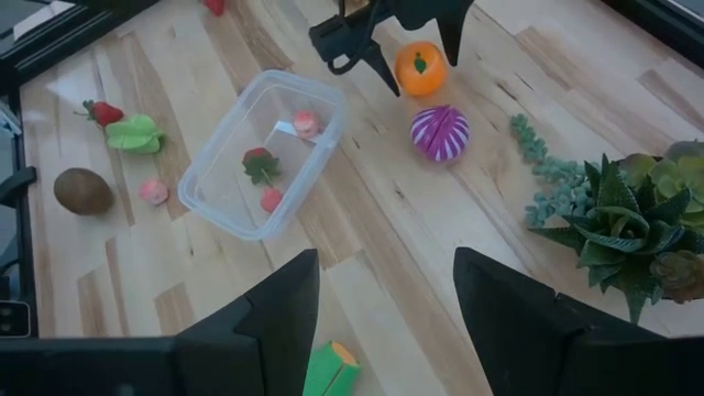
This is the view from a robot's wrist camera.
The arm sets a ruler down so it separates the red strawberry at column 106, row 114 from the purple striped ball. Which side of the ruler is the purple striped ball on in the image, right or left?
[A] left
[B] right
[B] right
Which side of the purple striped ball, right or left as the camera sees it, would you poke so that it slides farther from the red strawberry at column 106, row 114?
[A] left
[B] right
[A] left
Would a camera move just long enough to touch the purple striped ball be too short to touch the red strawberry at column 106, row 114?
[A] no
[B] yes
[B] yes
